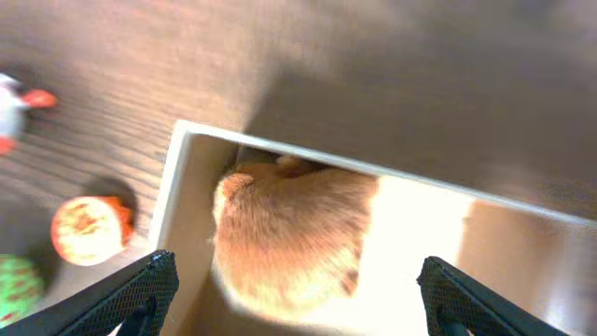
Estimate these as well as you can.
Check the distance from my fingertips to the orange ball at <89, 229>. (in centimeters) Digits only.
20.2
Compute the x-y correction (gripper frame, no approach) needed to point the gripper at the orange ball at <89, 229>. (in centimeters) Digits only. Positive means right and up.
-15.5, -6.5
